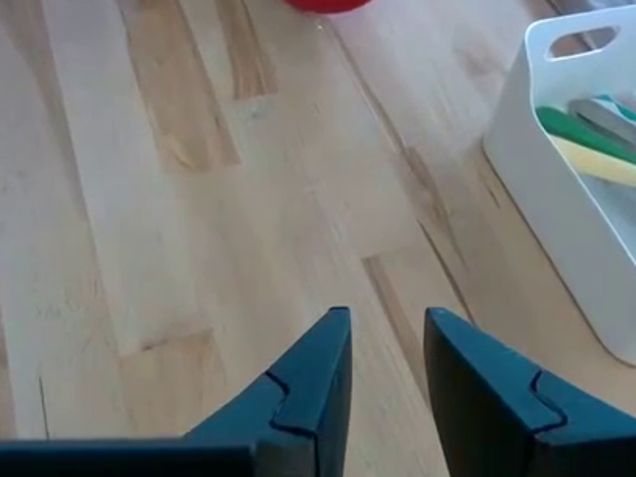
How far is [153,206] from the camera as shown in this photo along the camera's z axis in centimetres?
28.5

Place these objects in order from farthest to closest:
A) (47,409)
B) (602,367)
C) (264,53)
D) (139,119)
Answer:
(264,53)
(139,119)
(602,367)
(47,409)

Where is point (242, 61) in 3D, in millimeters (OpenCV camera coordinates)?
(-50, -118, 345)

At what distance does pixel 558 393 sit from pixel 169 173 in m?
0.264

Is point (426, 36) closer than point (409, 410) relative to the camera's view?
No

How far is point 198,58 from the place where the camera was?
34.2 cm

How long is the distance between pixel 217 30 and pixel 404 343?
247mm

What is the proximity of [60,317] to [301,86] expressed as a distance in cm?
20.1

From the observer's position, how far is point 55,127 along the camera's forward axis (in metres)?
0.302

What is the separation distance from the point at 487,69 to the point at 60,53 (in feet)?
0.956

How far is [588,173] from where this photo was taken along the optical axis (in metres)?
0.302

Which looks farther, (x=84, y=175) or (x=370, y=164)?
(x=370, y=164)

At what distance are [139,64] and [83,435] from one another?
22.5 centimetres

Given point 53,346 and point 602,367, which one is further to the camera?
point 602,367

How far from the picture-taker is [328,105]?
13.25 inches

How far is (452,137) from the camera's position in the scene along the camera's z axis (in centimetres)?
33.7

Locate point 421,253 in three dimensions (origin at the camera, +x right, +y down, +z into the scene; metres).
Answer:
(0.060, 0.009, 0.291)

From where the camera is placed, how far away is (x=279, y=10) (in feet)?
1.229

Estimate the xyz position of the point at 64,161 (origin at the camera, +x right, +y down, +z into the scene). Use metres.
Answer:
(-0.141, -0.043, 0.292)

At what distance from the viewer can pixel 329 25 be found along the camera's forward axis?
373 mm

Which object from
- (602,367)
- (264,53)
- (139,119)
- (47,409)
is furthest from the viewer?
(264,53)

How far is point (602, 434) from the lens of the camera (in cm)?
5.6

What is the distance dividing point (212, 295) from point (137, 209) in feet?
0.214
